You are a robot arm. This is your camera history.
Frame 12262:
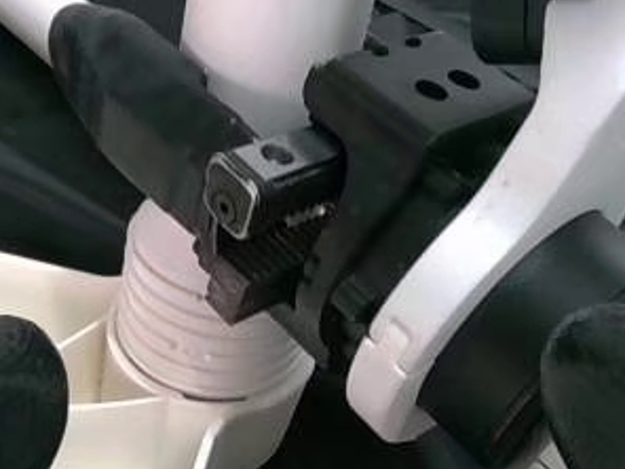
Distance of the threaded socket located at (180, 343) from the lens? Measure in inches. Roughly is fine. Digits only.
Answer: 7
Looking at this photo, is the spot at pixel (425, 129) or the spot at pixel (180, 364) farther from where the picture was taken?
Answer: spot at pixel (180, 364)
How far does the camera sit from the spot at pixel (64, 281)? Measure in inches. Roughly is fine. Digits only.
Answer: 9
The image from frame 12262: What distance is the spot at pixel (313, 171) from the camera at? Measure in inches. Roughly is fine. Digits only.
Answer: 6
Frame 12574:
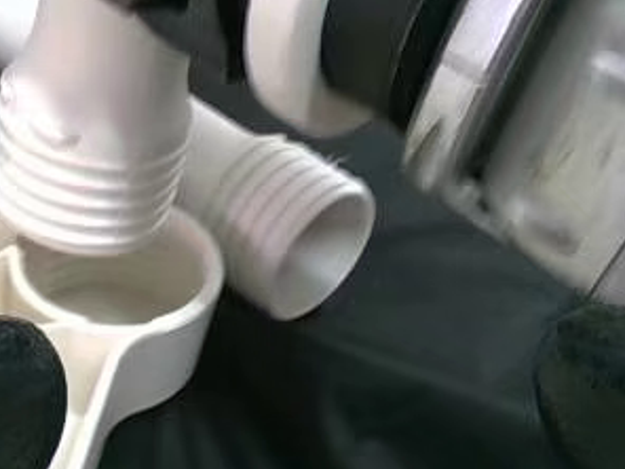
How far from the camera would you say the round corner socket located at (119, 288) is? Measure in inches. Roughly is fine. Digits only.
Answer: 9
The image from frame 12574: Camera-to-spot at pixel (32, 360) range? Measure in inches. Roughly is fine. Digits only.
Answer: 4
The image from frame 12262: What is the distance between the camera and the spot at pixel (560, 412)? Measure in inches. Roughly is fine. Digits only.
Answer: 4
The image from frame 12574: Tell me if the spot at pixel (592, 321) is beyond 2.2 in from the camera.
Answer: Yes.
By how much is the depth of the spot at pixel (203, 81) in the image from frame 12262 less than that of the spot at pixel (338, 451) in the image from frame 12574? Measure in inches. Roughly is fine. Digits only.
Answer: 2
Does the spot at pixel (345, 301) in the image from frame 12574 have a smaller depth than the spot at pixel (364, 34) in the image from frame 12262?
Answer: No.
